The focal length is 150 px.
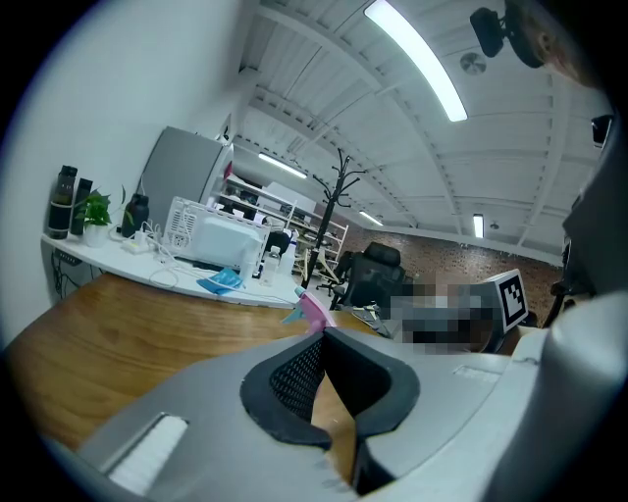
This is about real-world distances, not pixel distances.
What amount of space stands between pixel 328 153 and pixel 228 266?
2.621 m

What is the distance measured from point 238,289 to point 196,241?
0.275 m

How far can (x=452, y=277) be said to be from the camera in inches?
114.89

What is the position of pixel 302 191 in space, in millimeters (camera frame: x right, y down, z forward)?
(-399, -1722, 4042)

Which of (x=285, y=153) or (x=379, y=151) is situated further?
(x=285, y=153)

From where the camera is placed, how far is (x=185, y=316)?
0.931 ft

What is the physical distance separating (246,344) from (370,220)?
4.597 meters

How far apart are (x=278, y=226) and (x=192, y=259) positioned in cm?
155.3

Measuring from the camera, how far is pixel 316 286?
364.3cm

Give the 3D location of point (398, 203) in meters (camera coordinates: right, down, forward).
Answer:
(2.110, -1.246, 3.424)

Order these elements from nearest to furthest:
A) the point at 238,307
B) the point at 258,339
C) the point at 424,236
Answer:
the point at 258,339 < the point at 238,307 < the point at 424,236

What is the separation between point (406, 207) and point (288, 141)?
127.96 inches

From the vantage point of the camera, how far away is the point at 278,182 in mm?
3806

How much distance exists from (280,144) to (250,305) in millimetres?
3400

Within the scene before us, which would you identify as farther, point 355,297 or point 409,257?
point 409,257

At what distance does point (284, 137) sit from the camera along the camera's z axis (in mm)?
2442

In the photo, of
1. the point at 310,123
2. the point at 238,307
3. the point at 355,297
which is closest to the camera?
the point at 238,307

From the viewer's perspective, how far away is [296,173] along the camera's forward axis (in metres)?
2.921

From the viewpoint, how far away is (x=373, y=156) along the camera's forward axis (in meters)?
2.231

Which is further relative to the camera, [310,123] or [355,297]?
[310,123]

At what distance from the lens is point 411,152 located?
1754mm

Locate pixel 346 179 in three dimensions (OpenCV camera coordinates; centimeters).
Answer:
(72.2, -172.6, 330.4)

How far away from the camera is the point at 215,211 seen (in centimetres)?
53.7
